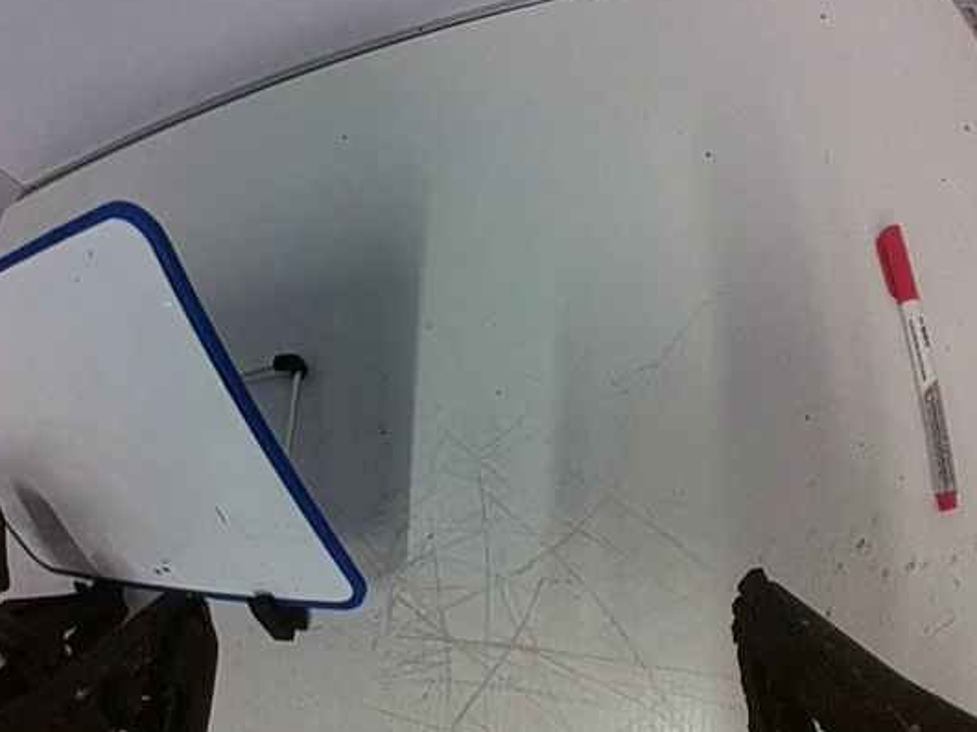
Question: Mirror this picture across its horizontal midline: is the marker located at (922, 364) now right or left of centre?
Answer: Right.

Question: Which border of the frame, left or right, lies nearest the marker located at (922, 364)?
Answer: Right.

